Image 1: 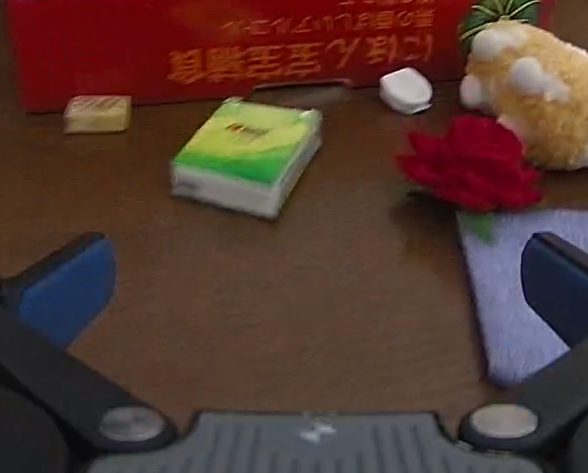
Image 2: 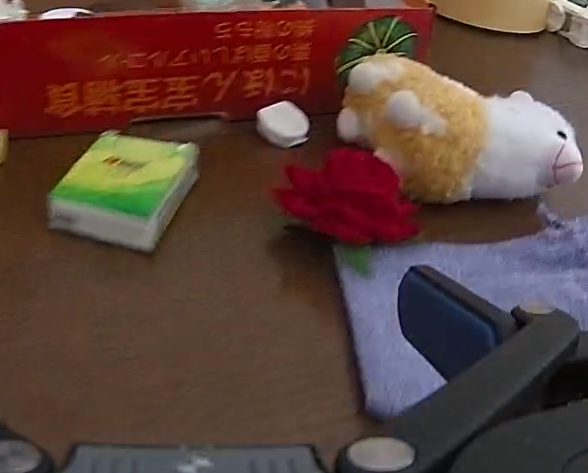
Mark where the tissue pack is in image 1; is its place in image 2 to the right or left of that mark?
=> Left.
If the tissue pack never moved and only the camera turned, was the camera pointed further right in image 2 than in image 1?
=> Yes.
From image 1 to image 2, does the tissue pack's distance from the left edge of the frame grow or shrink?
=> Shrink.
